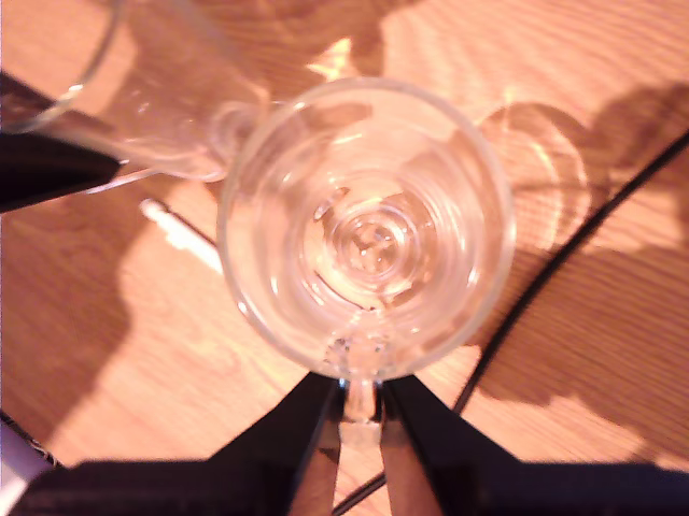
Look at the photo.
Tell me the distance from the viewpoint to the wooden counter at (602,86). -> 192 millimeters
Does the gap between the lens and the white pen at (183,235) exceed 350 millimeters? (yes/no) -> No
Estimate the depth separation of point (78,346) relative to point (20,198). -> 117 millimeters
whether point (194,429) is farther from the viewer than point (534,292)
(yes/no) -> Yes
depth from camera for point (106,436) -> 269 millimeters
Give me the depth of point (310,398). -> 101 millimeters
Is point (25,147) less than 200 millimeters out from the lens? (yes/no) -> Yes
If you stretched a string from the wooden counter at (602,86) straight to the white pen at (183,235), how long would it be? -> 200 millimeters
